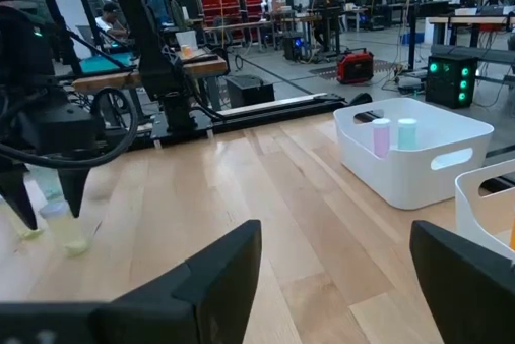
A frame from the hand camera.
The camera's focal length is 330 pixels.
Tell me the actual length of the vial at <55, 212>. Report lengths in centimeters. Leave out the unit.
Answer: 6.6
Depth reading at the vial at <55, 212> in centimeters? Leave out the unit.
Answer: 36.5
